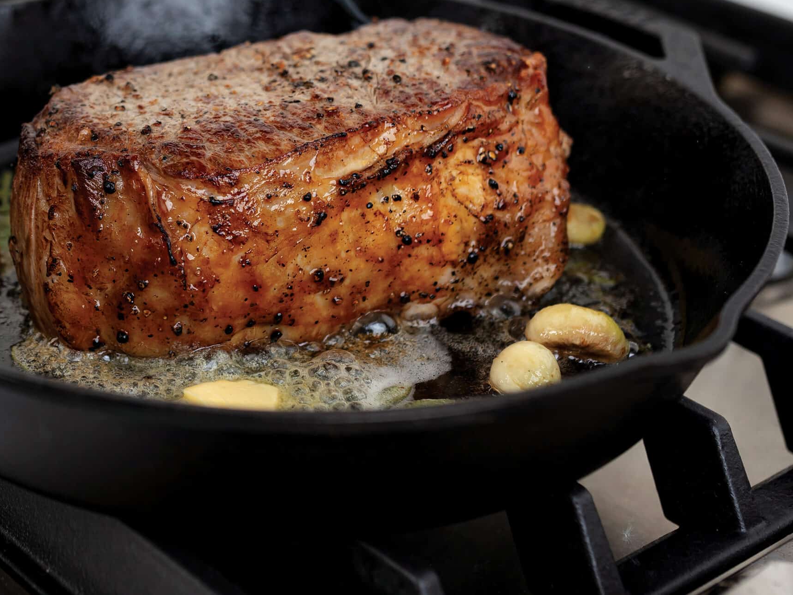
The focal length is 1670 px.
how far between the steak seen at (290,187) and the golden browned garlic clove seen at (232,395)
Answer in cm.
~6.5 cm

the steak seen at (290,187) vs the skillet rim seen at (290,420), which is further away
My answer is the steak.

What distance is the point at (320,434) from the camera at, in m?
The camera is 0.376 m from the point at (320,434).

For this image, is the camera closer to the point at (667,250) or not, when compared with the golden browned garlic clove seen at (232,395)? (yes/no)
no

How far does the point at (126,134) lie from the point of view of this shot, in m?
Estimated at 0.492 m.

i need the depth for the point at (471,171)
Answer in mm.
About 521 mm.

